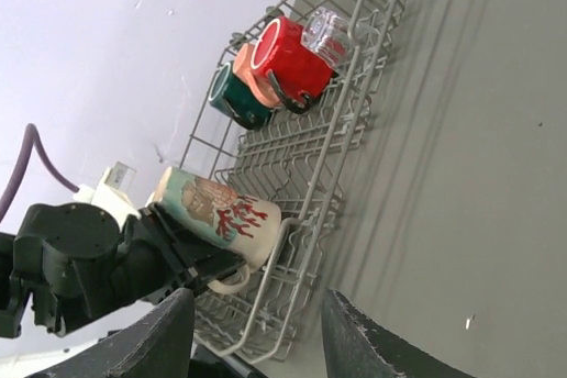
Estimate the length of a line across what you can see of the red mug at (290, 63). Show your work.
Physical size ≈ 11.4 cm
Edges: (261, 33), (320, 94)
Size in the image = √((320 - 261)² + (94 - 33)²) = 85 px
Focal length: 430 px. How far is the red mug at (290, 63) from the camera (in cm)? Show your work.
Depth = focal length × physical size / size in the image = 430 × 11.4 / 85 = 57.7 cm
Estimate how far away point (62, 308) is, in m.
0.351
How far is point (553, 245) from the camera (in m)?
0.266
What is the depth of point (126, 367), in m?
0.081
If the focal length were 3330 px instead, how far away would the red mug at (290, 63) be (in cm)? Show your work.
Depth = focal length × physical size / size in the image = 3330 × 11.4 / 85 = 446.6 cm
